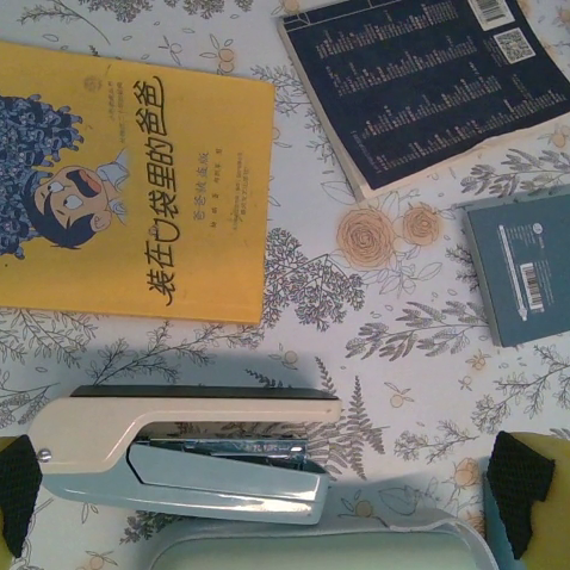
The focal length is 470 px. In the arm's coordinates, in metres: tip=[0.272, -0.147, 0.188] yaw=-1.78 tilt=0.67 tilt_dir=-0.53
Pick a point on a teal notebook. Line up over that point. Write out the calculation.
Teal notebook: pixel (555, 256)
Where the gripper would land: (195, 407)
Error right in the picture ≈ 0.242 m
Error up in the picture ≈ 0.088 m
Picture right, in the arm's axes = (cos(yaw), sin(yaw)) = (cos(-1.78), sin(-1.78)) = (-0.208, -0.978)
Picture up, in the arm's axes = (-sin(yaw), cos(yaw)) = (0.978, -0.208)
Move = error right * picture right + error up * picture up = 0.242 * (-0.208, -0.978) + 0.088 * (0.978, -0.208) = (0.036, -0.255) m
New position = tip + move = (0.272, -0.147) + (0.036, -0.255) = (0.308, -0.402) m
Distance to move = sqrt(0.036^2 + (-0.255)^2) = 0.258 m
Lined up before the move (within 0.02 m)? 0.258 >= 0.02, so no
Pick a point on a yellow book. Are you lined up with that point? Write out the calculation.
Yellow book: pixel (72, 179)
Where the gripper would land: (195, 407)
Error right in the picture ≈ -0.065 m
Error up in the picture ≈ 0.119 m
Picture right, in the arm's axes = (cos(yaw), sin(yaw)) = (cos(-1.78), sin(-1.78)) = (-0.208, -0.978)
Picture up, in the arm's axes = (-sin(yaw), cos(yaw)) = (0.978, -0.208)
Move = error right * picture right + error up * picture up = -0.065 * (-0.208, -0.978) + 0.119 * (0.978, -0.208) = (0.130, 0.039) m
New position = tip + move = (0.272, -0.147) + (0.130, 0.039) = (0.402, -0.108) m
Distance to move = sqrt(0.130^2 + 0.039^2) = 0.136 m
Lined up (within 0.02 m)? 0.136 >= 0.02, so no
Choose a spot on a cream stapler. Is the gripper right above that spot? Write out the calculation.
Cream stapler: pixel (185, 459)
Where the gripper would land: (195, 407)
Error right in the picture ≈ -0.005 m
Error up in the picture ≈ -0.025 m
Picture right, in the arm's axes = (cos(yaw), sin(yaw)) = (cos(-1.78), sin(-1.78)) = (-0.208, -0.978)
Picture up, in the arm's axes = (-sin(yaw), cos(yaw)) = (0.978, -0.208)
Move = error right * picture right + error up * picture up = -0.005 * (-0.208, -0.978) + (-0.025) * (0.978, -0.208) = (-0.023, 0.010) m
New position = tip + move = (0.272, -0.147) + (-0.023, 0.010) = (0.249, -0.137) m
Distance to move = sqrt((-0.023)^2 + 0.010^2) = 0.025 m
Lined up (within 0.02 m)? 0.025 >= 0.02, so no
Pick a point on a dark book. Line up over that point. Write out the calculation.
Dark book: pixel (429, 84)
Where the gripper would land: (195, 407)
Error right in the picture ≈ 0.157 m
Error up in the picture ≈ 0.204 m
Picture right, in the arm's axes = (cos(yaw), sin(yaw)) = (cos(-1.78), sin(-1.78)) = (-0.208, -0.978)
Picture up, in the arm's axes = (-sin(yaw), cos(yaw)) = (0.978, -0.208)
Move = error right * picture right + error up * picture up = 0.157 * (-0.208, -0.978) + 0.204 * (0.978, -0.208) = (0.167, -0.196) m
New position = tip + move = (0.272, -0.147) + (0.167, -0.196) = (0.439, -0.343) m
Distance to move = sqrt(0.167^2 + (-0.196)^2) = 0.257 m
Lined up before the move (within 0.02 m)? 0.257 >= 0.02, so no
